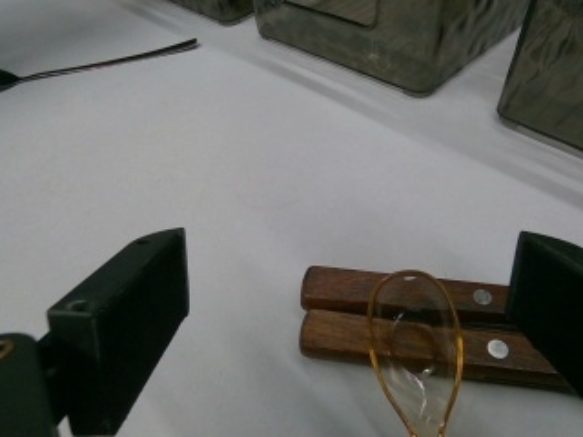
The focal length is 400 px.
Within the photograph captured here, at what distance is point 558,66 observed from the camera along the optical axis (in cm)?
16.1

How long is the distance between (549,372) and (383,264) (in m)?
0.06

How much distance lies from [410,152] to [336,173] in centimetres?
3.9

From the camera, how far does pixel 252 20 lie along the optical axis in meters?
0.32

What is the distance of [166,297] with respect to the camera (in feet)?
0.27

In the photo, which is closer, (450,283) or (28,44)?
(450,283)

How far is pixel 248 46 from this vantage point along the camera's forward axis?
0.29 m

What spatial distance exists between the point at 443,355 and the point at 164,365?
0.310 ft

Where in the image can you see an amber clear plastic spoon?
(416,350)

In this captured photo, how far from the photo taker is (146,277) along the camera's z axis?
7.3cm

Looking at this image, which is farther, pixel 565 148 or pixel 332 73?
pixel 332 73

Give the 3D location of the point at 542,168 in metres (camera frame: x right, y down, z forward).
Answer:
(0.114, -0.023, 0.174)

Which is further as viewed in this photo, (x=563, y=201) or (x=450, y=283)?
(x=563, y=201)

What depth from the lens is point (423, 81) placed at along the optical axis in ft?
0.70

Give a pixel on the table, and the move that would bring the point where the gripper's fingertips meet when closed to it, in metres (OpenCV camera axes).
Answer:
(195,173), offset (-0.063, -0.029, 0.094)

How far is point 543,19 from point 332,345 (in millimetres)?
155

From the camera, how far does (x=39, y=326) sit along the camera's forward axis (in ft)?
0.52

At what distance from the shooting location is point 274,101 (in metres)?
0.24

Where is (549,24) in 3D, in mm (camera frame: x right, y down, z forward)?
(105, -79, 156)
